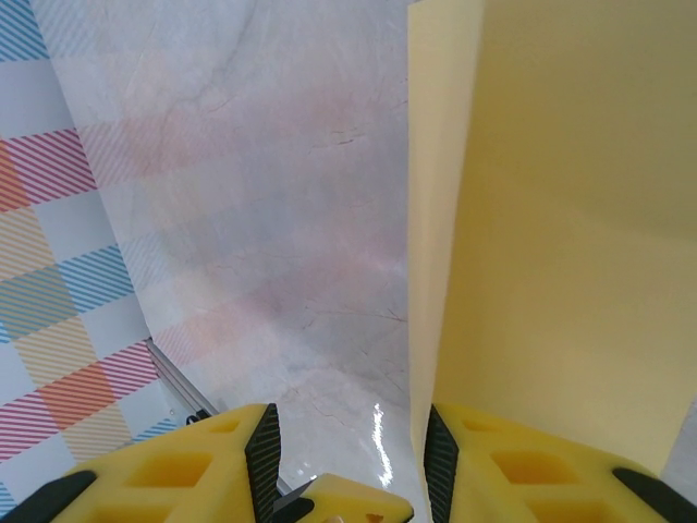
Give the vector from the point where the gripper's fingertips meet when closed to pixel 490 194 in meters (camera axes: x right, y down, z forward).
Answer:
(0.045, -0.057, 0.042)

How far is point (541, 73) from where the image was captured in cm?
11.1

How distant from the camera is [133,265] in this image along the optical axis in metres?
0.577

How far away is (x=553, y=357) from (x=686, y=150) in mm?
72

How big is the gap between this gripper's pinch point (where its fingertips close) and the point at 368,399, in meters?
0.153

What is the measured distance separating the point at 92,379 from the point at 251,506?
745 mm

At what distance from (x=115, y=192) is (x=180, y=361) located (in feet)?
0.769

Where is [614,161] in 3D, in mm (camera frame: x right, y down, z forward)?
(68, -25, 106)

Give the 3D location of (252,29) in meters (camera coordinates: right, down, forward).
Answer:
(-0.042, -0.107, 0.195)

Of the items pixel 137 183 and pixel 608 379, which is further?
pixel 137 183

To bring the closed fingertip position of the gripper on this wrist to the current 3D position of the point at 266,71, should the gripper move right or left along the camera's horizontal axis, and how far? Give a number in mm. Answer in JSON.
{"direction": "left", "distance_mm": 37}

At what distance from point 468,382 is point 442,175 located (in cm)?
8.5

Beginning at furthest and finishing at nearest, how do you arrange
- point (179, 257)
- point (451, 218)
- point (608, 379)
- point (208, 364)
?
point (208, 364)
point (179, 257)
point (451, 218)
point (608, 379)

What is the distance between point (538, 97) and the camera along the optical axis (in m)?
0.114

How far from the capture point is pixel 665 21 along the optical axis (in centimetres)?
8.9

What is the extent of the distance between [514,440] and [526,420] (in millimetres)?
101

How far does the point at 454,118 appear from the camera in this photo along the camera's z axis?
0.135m

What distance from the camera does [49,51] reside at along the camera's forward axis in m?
0.497

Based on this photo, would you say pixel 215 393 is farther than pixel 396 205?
Yes

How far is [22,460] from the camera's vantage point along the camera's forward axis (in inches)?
25.36

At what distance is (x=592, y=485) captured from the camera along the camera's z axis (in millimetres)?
58

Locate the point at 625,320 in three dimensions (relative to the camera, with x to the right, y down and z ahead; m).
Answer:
(0.079, 0.016, 0.118)

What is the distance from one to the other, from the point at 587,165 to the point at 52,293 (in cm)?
71.1

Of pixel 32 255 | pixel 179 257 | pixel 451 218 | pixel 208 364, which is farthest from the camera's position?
pixel 32 255

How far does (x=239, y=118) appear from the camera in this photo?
232 mm

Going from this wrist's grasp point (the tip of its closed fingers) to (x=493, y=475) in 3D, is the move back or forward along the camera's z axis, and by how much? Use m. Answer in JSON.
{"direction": "back", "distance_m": 0.031}

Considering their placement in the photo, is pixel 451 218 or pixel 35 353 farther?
pixel 35 353
